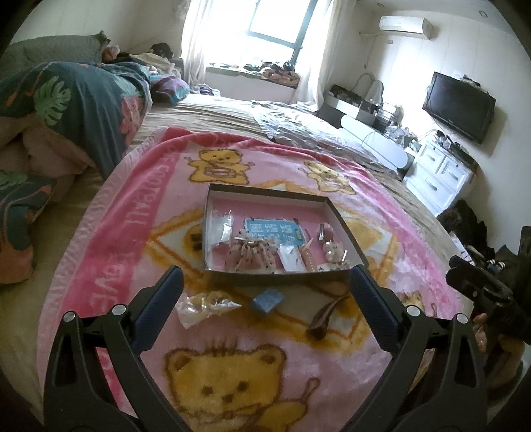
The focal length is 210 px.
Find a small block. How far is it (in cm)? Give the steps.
Position in the image: (267, 299)
Opposite edges: (259, 293), (274, 308)
Size in pixels = √((274 − 259)² + (308 − 293)²) = 21 px
True size ≈ 2.9 cm
Depth = focal length × true size / size in pixels = 210 × 2.9 / 21 = 29.0 cm
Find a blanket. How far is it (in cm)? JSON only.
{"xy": [139, 233], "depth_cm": 32.6}
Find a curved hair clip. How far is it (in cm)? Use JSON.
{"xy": [324, 319], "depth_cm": 25.3}
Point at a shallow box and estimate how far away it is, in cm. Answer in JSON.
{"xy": [212, 229], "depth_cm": 37.2}
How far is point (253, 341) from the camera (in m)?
0.232
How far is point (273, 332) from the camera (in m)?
0.249
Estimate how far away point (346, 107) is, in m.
2.207
